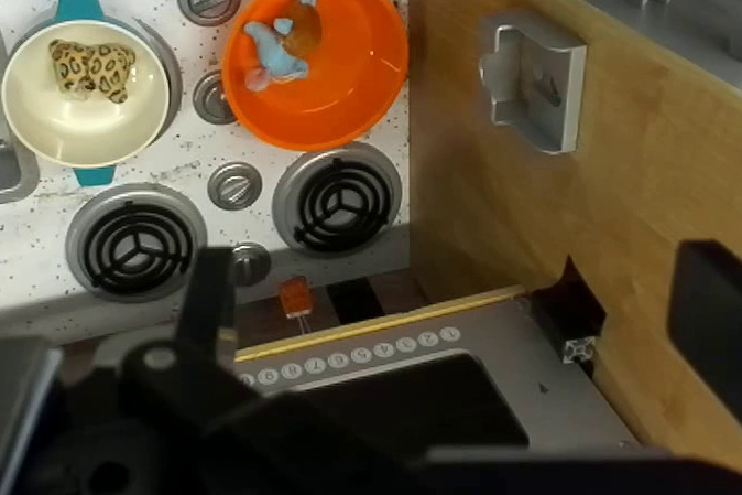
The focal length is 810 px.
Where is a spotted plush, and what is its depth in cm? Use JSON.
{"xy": [94, 66], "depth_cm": 67.2}
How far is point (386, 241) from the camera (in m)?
0.83
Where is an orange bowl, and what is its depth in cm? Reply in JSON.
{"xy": [308, 114], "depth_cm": 73.7}
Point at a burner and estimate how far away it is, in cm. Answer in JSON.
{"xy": [138, 226], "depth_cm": 77.0}
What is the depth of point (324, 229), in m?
0.80
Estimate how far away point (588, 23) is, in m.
0.46
